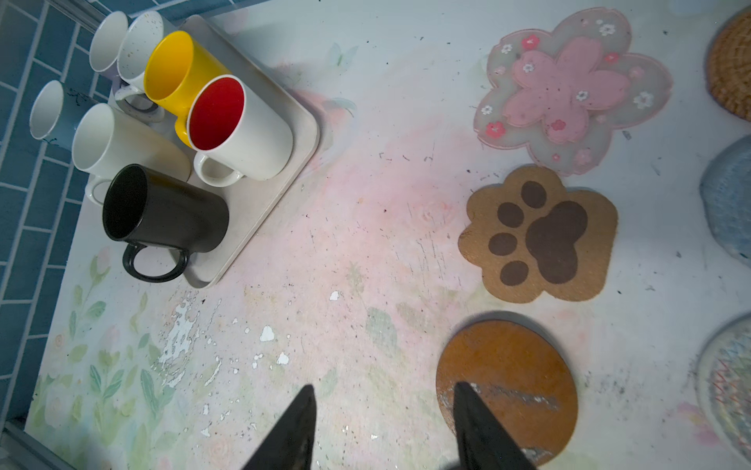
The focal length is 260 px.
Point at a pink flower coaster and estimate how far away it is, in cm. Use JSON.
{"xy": [575, 89], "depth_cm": 25.3}
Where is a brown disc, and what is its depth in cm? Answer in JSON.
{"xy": [496, 355], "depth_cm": 23.1}
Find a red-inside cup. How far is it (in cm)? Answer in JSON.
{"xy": [220, 103], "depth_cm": 30.7}
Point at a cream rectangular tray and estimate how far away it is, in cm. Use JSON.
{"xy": [251, 198], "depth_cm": 36.7}
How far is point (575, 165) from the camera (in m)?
0.24
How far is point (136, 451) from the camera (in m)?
0.36
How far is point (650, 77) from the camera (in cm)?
23.4
